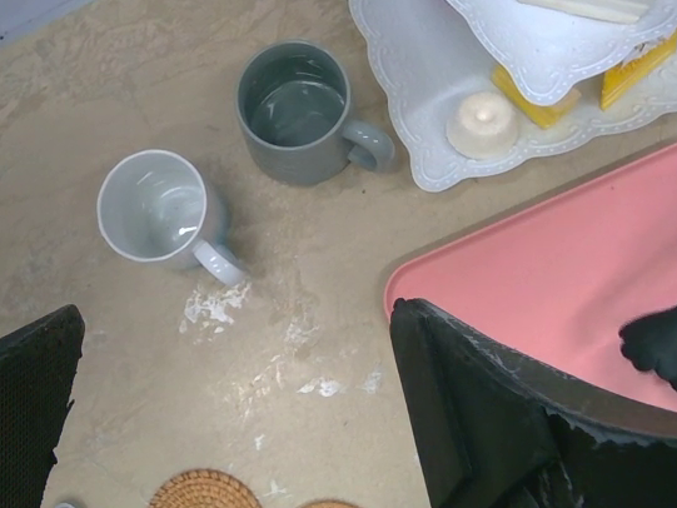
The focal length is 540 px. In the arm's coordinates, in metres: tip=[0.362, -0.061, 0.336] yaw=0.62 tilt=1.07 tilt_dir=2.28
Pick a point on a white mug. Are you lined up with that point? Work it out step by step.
White mug: at (160, 208)
Spot straight below the gripper: (327, 336)
Offset right in the picture ≈ -0.147 m
Offset up in the picture ≈ 0.114 m
Picture right, in the arm's axes = (cos(yaw), sin(yaw)) = (cos(0.62), sin(0.62)) = (0.814, 0.581)
Picture up, in the arm's axes = (-sin(yaw), cos(yaw)) = (-0.581, 0.814)
Move = offset right * picture right + offset up * picture up = -0.147 * (0.814, 0.581) + 0.114 * (-0.581, 0.814) = (-0.186, 0.007) m
New position = tip + move = (0.362, -0.061) + (-0.186, 0.007) = (0.176, -0.054) m
Distance to move = sqrt((-0.186)^2 + 0.007^2) = 0.186 m
Lined up (within 0.02 m)? 0.186 >= 0.02, so no
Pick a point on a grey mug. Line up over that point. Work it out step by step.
Grey mug: at (289, 120)
Spot straight below the gripper: (327, 336)
Offset right in the picture ≈ -0.028 m
Offset up in the picture ≈ 0.190 m
Picture right, in the arm's axes = (cos(yaw), sin(yaw)) = (cos(0.62), sin(0.62)) = (0.814, 0.581)
Picture up, in the arm's axes = (-sin(yaw), cos(yaw)) = (-0.581, 0.814)
Move = offset right * picture right + offset up * picture up = -0.028 * (0.814, 0.581) + 0.190 * (-0.581, 0.814) = (-0.133, 0.138) m
New position = tip + move = (0.362, -0.061) + (-0.133, 0.138) = (0.229, 0.077) m
Distance to move = sqrt((-0.133)^2 + 0.138^2) = 0.192 m
Lined up already (within 0.02 m)? 0.192 >= 0.02, so no
